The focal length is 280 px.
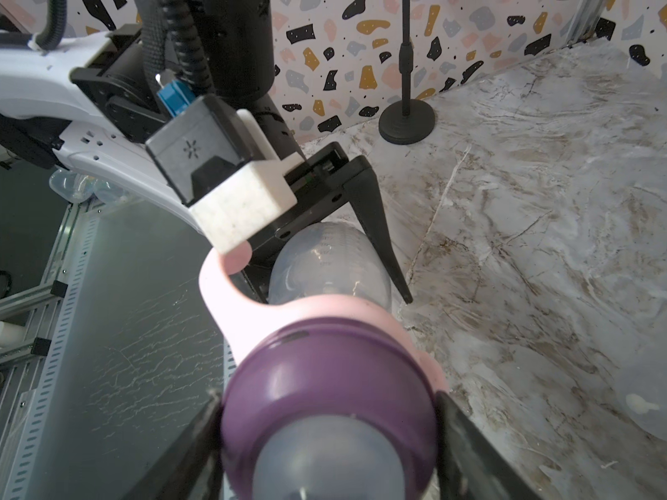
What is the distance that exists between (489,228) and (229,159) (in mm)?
457

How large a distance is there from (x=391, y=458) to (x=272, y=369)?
0.04 meters

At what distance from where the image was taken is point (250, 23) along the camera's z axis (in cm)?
14.6

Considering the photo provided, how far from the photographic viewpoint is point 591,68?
0.55 metres

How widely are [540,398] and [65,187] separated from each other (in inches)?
39.77

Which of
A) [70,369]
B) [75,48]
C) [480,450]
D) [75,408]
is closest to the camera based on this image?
[480,450]

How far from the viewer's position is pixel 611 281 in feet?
1.25

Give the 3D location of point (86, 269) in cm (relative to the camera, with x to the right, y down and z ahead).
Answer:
(-55.1, 4.1, 61.4)

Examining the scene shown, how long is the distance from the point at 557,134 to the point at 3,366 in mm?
1117

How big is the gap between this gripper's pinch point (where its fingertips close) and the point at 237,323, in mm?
43

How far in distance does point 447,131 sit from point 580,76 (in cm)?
27.0

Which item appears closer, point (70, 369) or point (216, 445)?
point (216, 445)

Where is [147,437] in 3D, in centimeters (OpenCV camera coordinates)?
(-28.3, 26.6, 42.3)

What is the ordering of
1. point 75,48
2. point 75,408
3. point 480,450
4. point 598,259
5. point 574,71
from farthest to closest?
point 574,71 > point 75,408 > point 598,259 > point 75,48 > point 480,450

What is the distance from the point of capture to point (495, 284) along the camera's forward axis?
16.27 inches

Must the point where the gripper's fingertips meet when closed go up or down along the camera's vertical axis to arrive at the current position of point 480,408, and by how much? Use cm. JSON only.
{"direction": "down", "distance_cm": 13.3}

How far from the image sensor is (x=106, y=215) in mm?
683

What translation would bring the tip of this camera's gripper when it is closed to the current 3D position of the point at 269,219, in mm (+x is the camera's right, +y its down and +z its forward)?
(-23, -60, 6)

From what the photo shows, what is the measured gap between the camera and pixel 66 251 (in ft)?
2.15

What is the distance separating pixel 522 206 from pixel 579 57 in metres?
0.37

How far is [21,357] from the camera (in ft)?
1.73

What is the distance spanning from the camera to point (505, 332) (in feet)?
1.26

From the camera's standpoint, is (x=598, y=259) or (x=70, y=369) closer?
(x=598, y=259)

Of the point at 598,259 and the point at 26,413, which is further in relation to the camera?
the point at 26,413

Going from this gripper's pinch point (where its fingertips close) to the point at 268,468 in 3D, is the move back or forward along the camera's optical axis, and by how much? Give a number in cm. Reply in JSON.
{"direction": "back", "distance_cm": 2.2}

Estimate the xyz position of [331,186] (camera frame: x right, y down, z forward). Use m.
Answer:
(-0.001, -0.036, 0.166)

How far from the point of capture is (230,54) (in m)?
0.15
